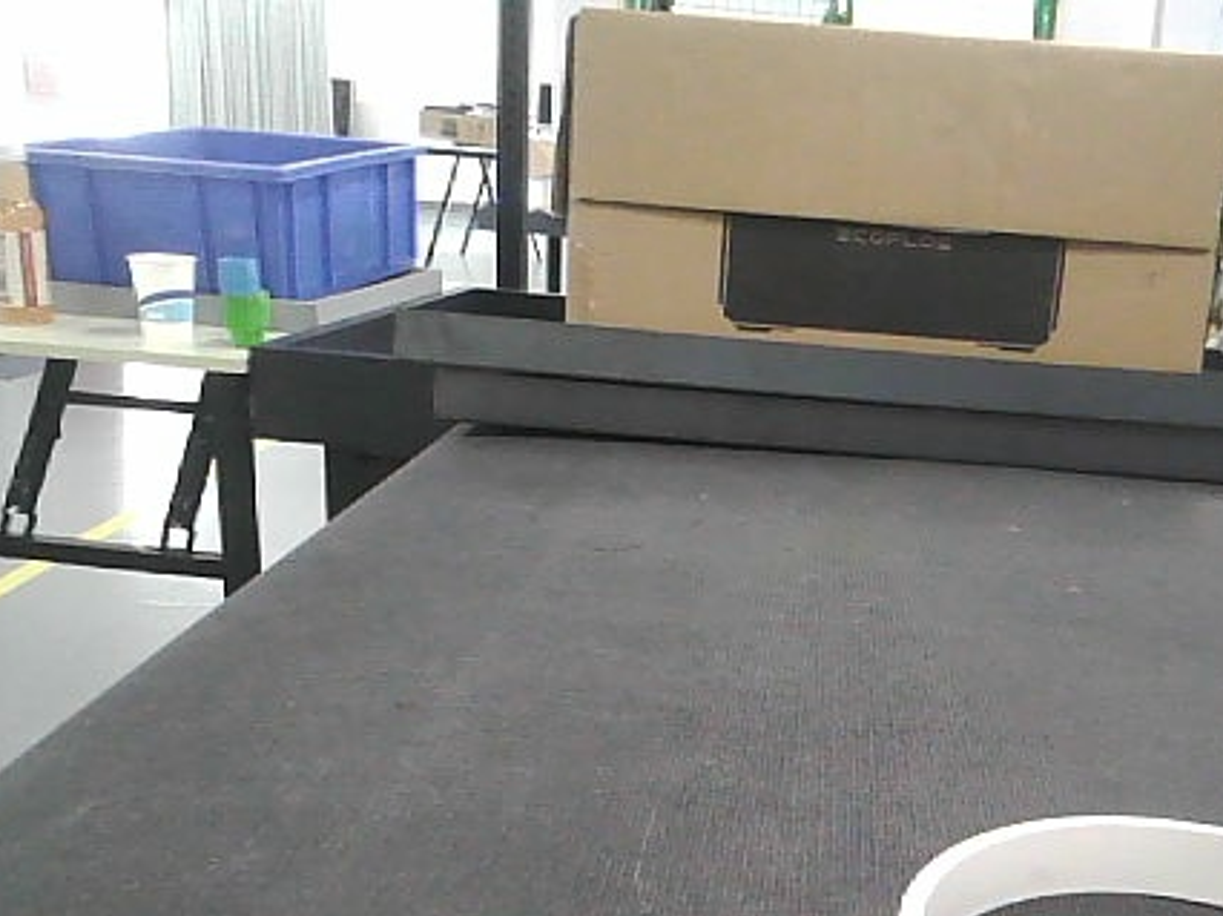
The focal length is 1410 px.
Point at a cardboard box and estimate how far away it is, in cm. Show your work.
Location: (902, 188)
Opposite edges: (568, 166), (1218, 215)
Size in pixels = sqrt((1218 - 568)**2 + (215 - 166)**2) = 652 px
Actual size ~ 44.6 cm
Depth = focal length * actual size / size in pixels = 1410 * 44.6 / 652 = 96.5 cm
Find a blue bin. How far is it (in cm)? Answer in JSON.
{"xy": [213, 196], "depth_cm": 149.5}
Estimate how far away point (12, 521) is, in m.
1.522
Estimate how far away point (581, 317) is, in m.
1.016
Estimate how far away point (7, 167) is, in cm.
145.4
